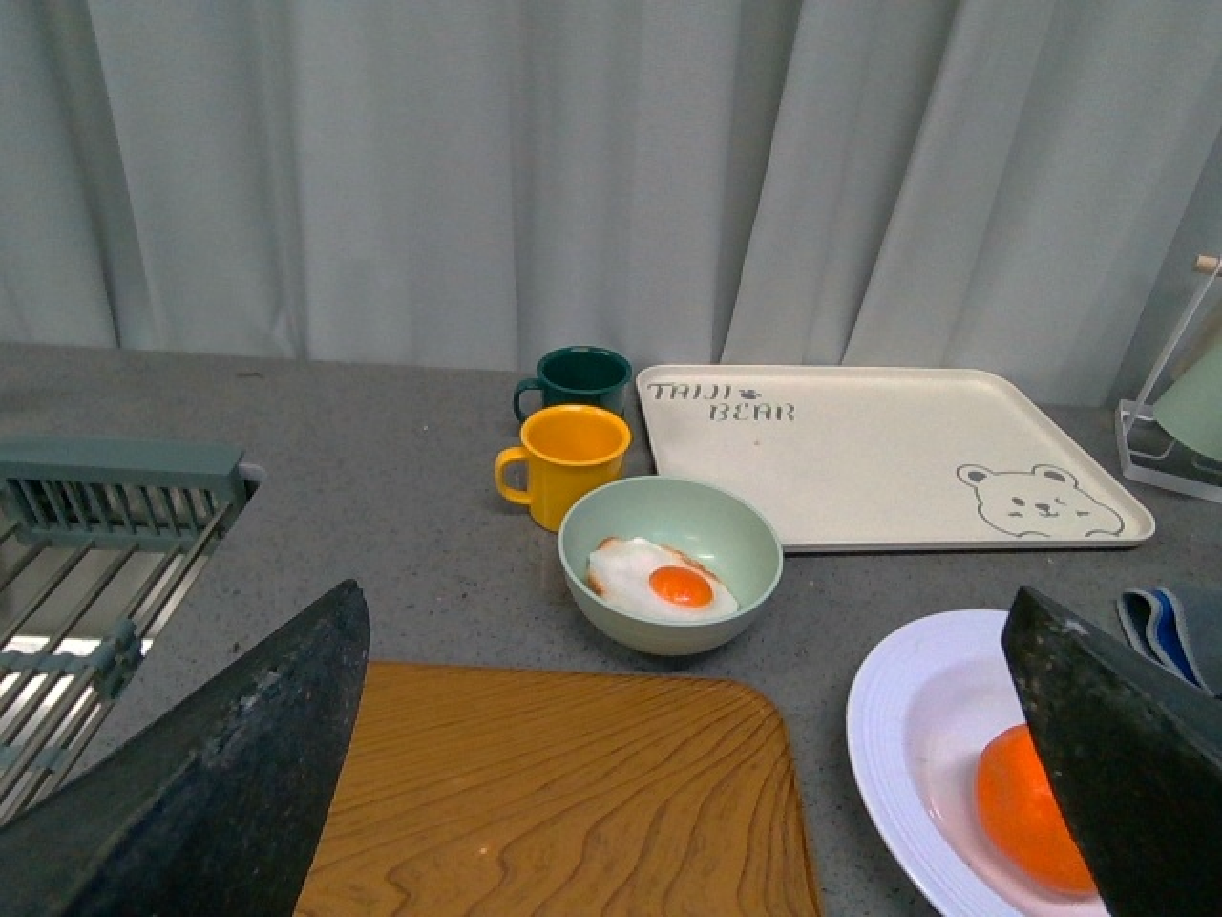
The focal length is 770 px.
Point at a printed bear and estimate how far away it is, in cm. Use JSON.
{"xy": [1041, 501], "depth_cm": 60.9}
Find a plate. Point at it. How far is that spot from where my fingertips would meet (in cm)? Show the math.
Where the fingertips would meet: at (686, 608), depth ≈ 10.2 cm
Plate: at (854, 457), depth ≈ 64.4 cm
Ahead = object depth − fingertip depth = 64.4 − 10.2 = 54.2 cm
Right of the fingertips ≈ 19.7 cm
Down from the fingertips ≈ -2.9 cm
Total distance = √(ahead² + right² + down²) = √(54.2² + 19.7² + (-2.9)²) = 57.7 cm
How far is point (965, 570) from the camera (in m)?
0.542
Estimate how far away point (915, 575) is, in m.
0.532
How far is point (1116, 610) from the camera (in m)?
0.514
